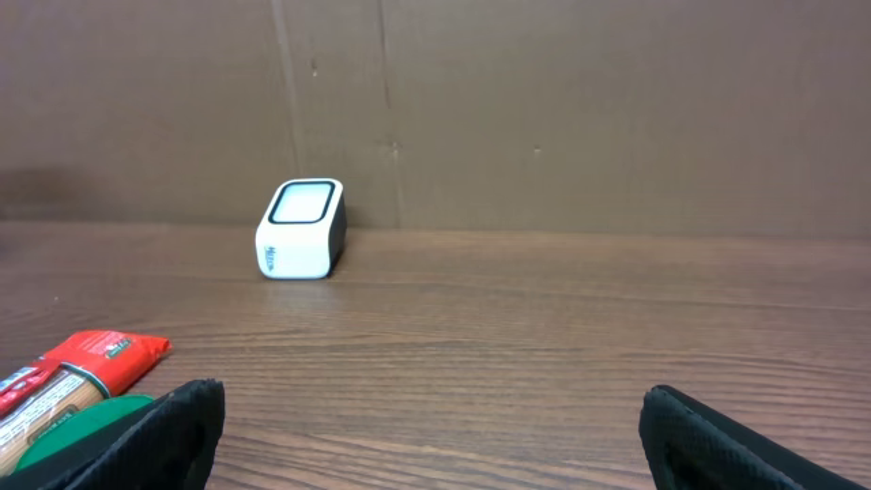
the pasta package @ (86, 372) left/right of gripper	left
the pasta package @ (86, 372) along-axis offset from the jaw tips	19.5 cm
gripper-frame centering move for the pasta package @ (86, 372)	27.1 cm left / 16.2 cm down
